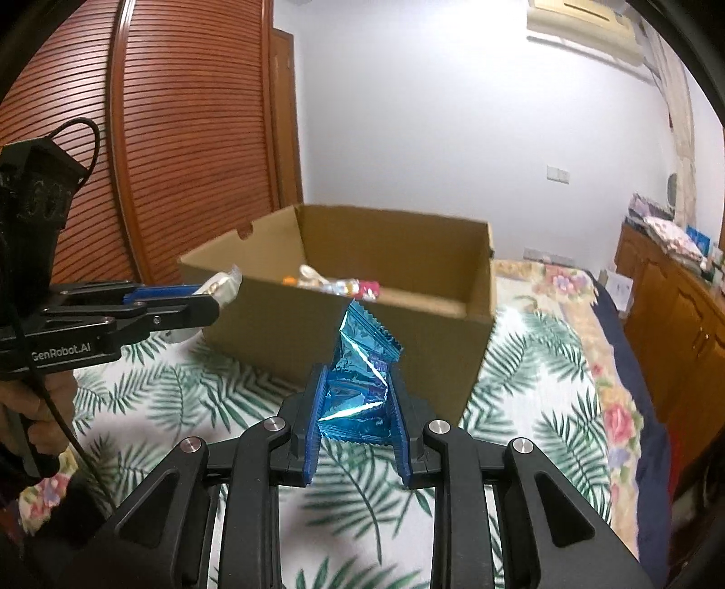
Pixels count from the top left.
For this image, determine the depth of the spot at pixel (508, 321). I need it in inches. Tell me briefly.
Maybe 13.8 inches.

If I drew a straight line from the spot at pixel (243, 170) to the spot at pixel (508, 321), how long would it be? I need it in inches. Tell me briefly.
Straight line: 42.9 inches.

Of the spot at pixel (517, 177) and the spot at pixel (243, 170), is the latter farther from the camera? True or false?
false

Tell me how far into the scene the spot at pixel (529, 432) sits, measured from the camera. I need it in inches. Tell me briefly.
Looks like 8.0 inches.

Could you tell me how far apart the spot at pixel (529, 432) and the spot at pixel (517, 177) really are? I need it in inches. Answer in a sentence.
I get 74.2 inches.

